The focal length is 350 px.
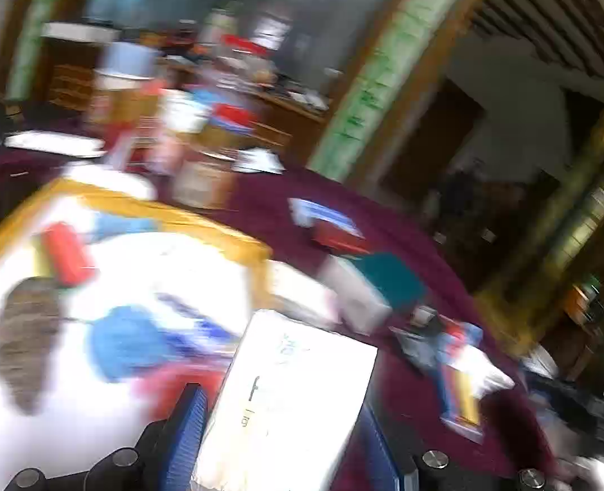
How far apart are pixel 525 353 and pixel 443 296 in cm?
224.6

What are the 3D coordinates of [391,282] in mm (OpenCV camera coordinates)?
(114, 44, 428)

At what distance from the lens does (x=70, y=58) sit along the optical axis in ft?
3.26

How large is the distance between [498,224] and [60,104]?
3.86 meters

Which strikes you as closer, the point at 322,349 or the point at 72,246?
the point at 322,349

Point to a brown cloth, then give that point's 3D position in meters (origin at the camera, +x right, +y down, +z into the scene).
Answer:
[25, 340], at (-0.160, 0.048, 0.147)

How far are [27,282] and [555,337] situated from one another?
118.02 inches

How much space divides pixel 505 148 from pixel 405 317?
541.9cm

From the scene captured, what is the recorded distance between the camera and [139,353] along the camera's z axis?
0.20 meters

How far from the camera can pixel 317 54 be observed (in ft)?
4.29

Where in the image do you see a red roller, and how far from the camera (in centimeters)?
[67,253], 22.3 centimeters

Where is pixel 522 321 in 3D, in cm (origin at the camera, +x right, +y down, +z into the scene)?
(156.5, 46.2, 204.0)

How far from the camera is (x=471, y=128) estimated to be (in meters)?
4.64

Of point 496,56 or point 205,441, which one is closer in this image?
point 205,441

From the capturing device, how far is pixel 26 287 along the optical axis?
6.56 inches

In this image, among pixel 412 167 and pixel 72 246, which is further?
pixel 412 167

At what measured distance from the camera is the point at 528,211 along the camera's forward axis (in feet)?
10.28

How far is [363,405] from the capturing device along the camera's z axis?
0.10 metres

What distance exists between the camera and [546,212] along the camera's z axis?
6.519ft

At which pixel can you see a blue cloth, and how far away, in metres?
[127,343], 0.198 metres

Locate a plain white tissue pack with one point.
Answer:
(290, 408)
